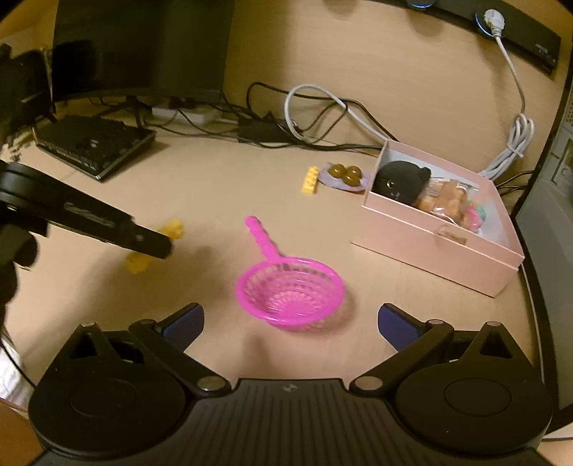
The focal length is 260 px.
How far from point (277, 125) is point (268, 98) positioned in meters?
0.089

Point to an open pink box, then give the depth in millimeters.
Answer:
(441,229), 237 millimeters

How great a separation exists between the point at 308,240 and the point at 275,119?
0.903ft

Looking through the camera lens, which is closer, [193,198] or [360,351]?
[360,351]

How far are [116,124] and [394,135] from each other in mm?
520

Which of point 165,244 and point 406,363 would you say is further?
point 165,244

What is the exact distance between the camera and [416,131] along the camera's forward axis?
0.408 metres

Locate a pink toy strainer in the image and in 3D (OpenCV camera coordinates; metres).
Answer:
(290, 287), at (0.003, 0.037, 0.237)

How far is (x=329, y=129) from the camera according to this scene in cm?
47.5

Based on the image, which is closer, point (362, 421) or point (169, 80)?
point (362, 421)

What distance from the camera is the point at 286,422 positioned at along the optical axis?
0.149 feet

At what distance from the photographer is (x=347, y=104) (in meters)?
0.430

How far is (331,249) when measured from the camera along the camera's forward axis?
0.935ft

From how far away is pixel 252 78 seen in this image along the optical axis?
0.467m

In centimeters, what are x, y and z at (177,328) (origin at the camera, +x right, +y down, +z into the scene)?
(-4.2, 3.2, 9.6)

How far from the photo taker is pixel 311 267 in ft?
0.790

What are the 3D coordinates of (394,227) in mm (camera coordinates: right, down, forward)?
(109, -19, 258)

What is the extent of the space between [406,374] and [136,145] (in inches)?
18.16

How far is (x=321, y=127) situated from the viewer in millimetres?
481
